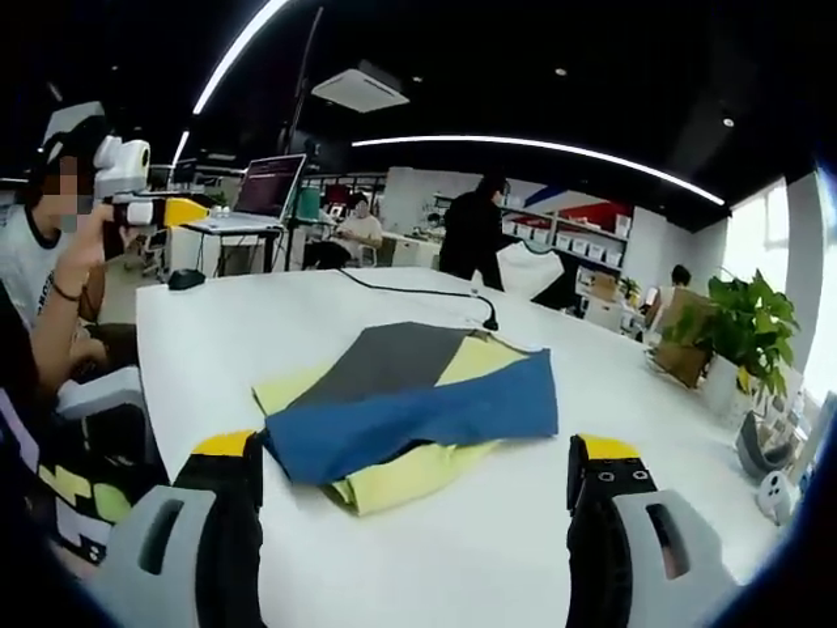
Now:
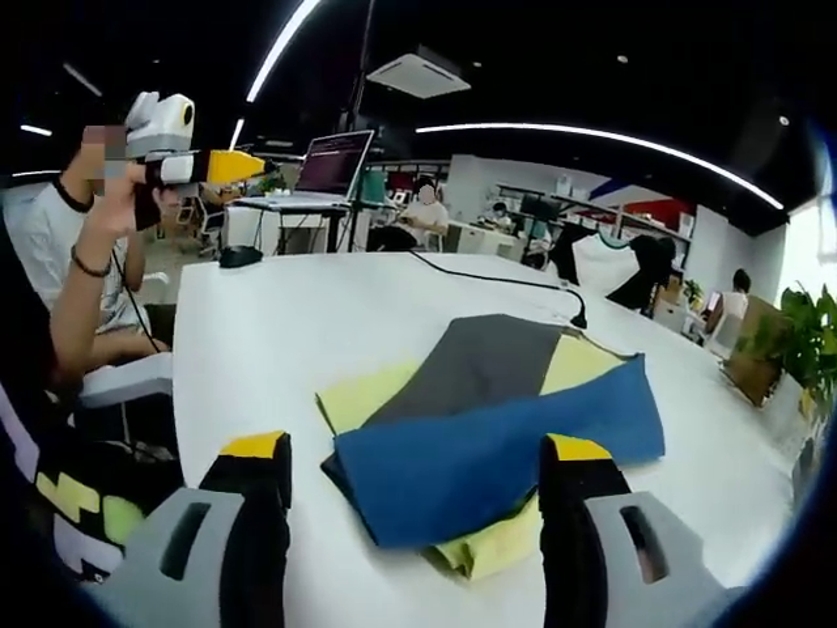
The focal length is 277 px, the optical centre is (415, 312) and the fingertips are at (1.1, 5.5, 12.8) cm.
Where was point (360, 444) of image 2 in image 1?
[284, 421]
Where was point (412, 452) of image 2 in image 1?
[321, 425]
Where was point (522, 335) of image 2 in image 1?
[427, 338]
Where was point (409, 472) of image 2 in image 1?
[318, 438]
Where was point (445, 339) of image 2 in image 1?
[356, 344]
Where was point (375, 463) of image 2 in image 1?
[296, 434]
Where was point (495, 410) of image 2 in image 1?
[392, 397]
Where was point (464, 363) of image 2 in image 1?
[372, 362]
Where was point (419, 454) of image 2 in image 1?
[326, 426]
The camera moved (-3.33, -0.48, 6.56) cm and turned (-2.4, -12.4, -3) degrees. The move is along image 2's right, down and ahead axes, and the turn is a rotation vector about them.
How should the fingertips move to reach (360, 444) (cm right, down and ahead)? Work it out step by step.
Same point in image 1: (284, 421)
Lens distortion: too large to triangulate
Depth by eye ≈ 15.2 cm
Right of the camera ≈ -3.3 cm
Down from the camera ≈ 8.0 cm
Offset = (right, down, depth) - fingertips = (-3.3, 8.0, 15.2) - (1.1, 5.5, 12.8) = (-4.4, 2.5, 2.4) cm
Between the fingers? no
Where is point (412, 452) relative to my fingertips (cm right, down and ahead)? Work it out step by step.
Same point in image 1: (321, 425)
Lens distortion: small
Without the rotation = (321, 425) rotated by (2.4, 12.4, 3) degrees = (380, 403)
Parallax in y = 403 - 452 = -49 px
Pixels from centre = 403 - 312 = 91 px
Depth = (focal length × move down - pixels from centre × move ahead) / parallax = (277 × (-0.48) - 91 × 6.56) / (-49) = (-132.96 - 596.96) / (-49) = -729.92 / (-49) = 14.9 cm
Right of the camera ≈ -0.1 cm
Down from the camera ≈ 8.3 cm
Offset = (right, down, depth) - fingertips = (-0.1, 8.3, 14.9) - (1.1, 5.5, 12.8) = (-1.2, 2.8, 2.1) cm
Between the fingers? no
